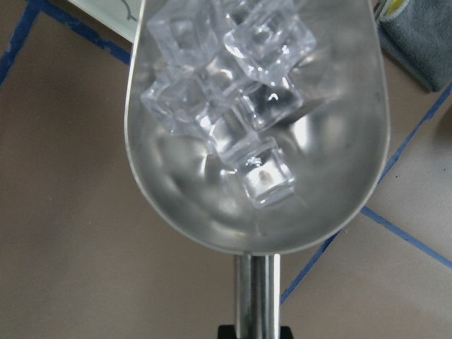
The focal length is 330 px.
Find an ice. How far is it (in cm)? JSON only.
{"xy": [267, 178], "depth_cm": 13.4}
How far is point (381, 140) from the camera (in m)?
0.137
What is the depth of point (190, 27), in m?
0.139
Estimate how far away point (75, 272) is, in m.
0.350
